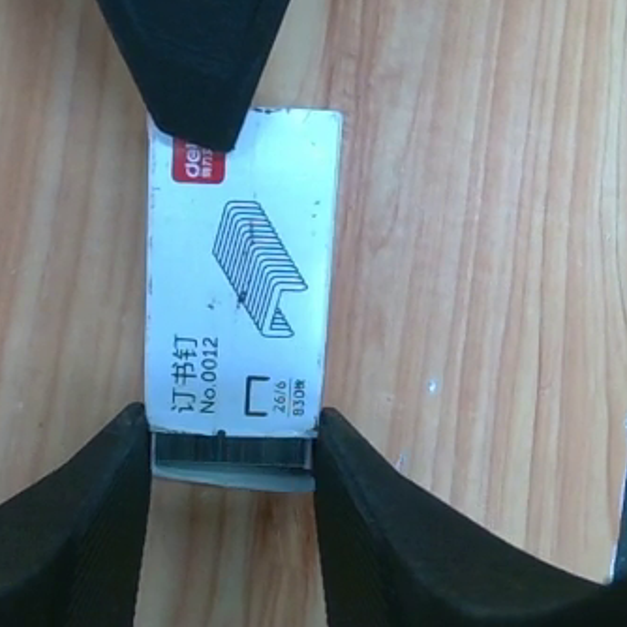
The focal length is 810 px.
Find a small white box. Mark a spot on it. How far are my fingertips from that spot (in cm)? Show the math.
Where the fingertips would meet: at (230, 421), depth: about 14.9 cm
Small white box: at (244, 284), depth: about 13.4 cm
Ahead = object depth - fingertip depth = 13.4 - 14.9 = -1.5 cm
Right of the fingertips: about 0.3 cm
Down from the fingertips: about -2.4 cm
Distance = sqrt(ahead^2 + right^2 + down^2) = sqrt((-1.5)^2 + 0.3^2 + (-2.4)^2) = 2.8 cm
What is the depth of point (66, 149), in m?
0.154
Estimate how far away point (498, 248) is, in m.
0.154
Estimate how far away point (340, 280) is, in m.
0.154
